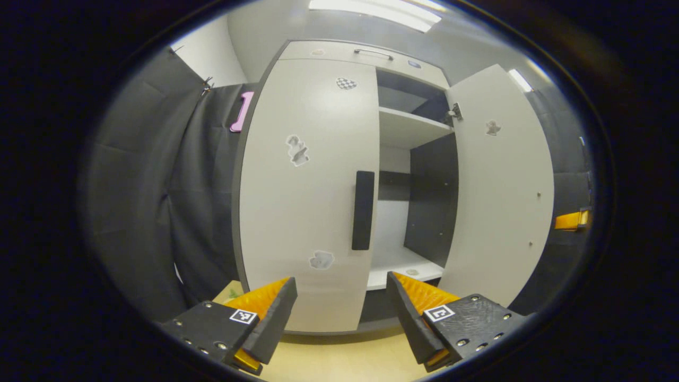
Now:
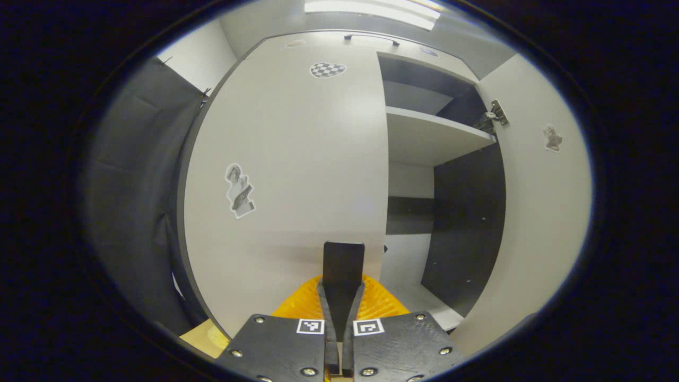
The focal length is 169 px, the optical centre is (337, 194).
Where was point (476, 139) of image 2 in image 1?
[440, 130]
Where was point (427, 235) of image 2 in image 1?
[406, 202]
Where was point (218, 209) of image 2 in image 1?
[281, 162]
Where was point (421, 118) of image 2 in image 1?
[403, 115]
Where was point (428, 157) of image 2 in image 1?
[407, 142]
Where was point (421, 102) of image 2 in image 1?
[404, 102]
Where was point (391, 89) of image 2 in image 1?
[382, 92]
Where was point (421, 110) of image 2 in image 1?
[403, 109]
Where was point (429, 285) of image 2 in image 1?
[411, 246]
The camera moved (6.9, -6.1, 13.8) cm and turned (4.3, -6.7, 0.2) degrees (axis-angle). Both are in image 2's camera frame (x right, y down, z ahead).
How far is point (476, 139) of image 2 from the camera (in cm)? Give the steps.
In image 1: (440, 130)
Lens distortion: too large to triangulate
Depth: about 22.0 cm
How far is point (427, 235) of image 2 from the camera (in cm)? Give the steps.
In image 1: (406, 202)
Lens distortion: too large to triangulate
Depth: about 45.5 cm
